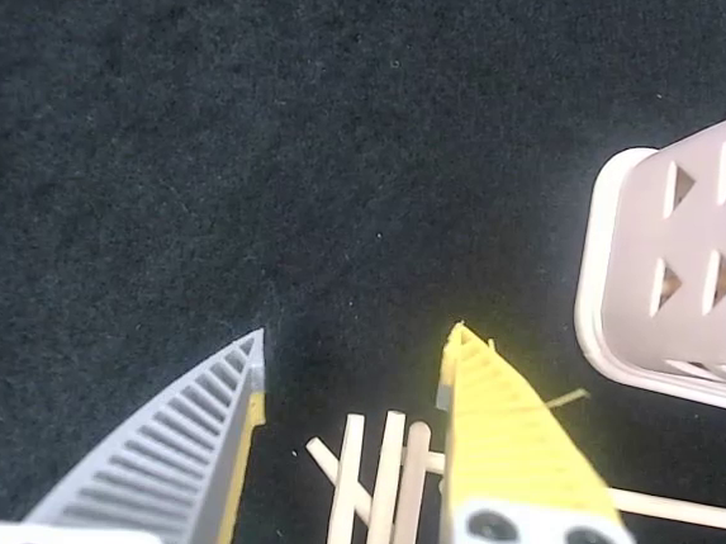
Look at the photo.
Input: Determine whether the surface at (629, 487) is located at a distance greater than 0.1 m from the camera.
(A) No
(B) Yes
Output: (B)
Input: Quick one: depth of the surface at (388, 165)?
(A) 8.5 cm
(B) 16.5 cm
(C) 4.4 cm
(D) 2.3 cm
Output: (B)
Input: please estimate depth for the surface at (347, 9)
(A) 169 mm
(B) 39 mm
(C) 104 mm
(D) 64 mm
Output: (A)
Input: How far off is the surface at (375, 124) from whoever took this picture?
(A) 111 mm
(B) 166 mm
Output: (B)
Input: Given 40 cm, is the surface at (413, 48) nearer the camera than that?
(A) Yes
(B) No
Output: (A)
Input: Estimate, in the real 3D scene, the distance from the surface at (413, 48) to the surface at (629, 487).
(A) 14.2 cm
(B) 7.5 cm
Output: (A)
